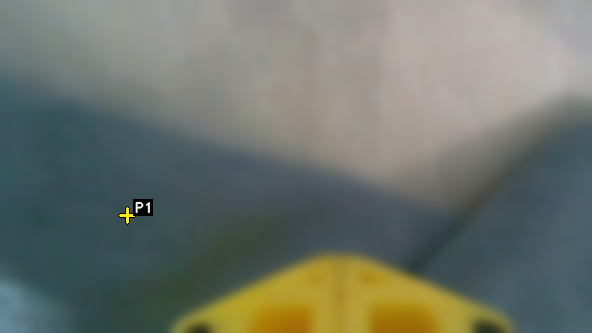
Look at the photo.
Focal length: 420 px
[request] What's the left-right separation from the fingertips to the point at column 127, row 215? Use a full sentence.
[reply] Measured sideways from the fingers, the position of the point at column 127, row 215 is 1.9 in left.
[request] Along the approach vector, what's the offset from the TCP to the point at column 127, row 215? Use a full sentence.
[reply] The remaining forward travel before the fingers are even with the point at column 127, row 215 is 0.3 in.
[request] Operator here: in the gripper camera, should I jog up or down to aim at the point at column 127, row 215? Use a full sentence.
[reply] In the wrist camera frame, the gripper points at the point at column 127, row 215 by going up.
